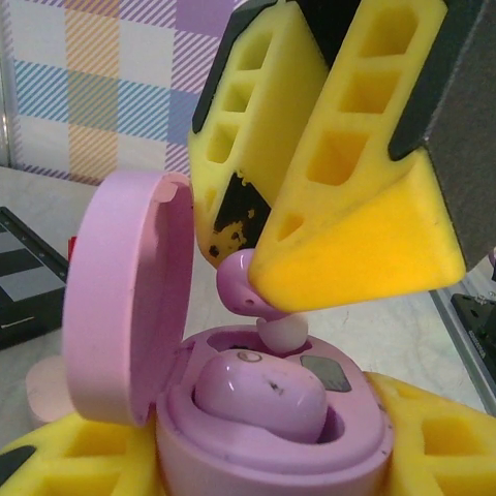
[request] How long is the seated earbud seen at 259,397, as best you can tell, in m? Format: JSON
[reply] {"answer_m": 0.020}
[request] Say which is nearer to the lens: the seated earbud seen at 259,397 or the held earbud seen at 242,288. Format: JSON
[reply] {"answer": "seated earbud"}
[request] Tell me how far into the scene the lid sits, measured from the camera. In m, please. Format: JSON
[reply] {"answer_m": 0.047}
